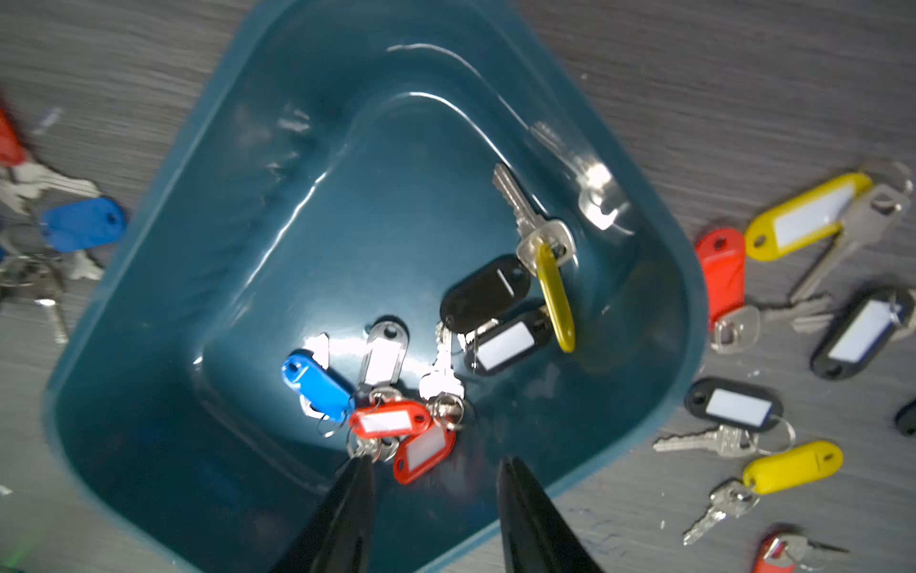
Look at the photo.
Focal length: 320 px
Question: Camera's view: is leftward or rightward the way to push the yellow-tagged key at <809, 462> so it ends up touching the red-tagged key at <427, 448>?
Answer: Leftward.

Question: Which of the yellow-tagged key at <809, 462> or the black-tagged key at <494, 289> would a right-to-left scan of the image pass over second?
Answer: The black-tagged key.

